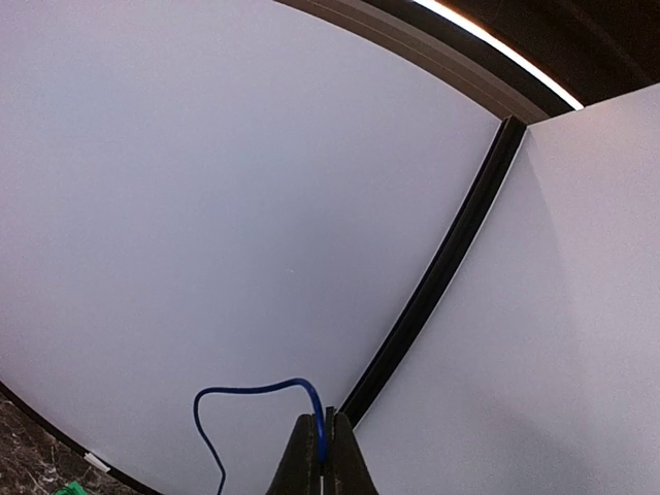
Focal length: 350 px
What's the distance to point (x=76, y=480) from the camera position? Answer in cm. I'd estimate 48.6 cm.
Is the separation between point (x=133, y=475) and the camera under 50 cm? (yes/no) No.
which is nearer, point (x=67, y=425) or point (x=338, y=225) Should be point (x=338, y=225).
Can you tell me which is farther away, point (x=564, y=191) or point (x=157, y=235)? Point (x=157, y=235), by depth.
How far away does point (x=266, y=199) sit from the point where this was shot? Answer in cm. About 48.9 cm from the camera.
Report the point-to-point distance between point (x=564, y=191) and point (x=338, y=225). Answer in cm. Around 29.8 cm.
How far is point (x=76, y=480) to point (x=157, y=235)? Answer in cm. I get 54.1 cm.
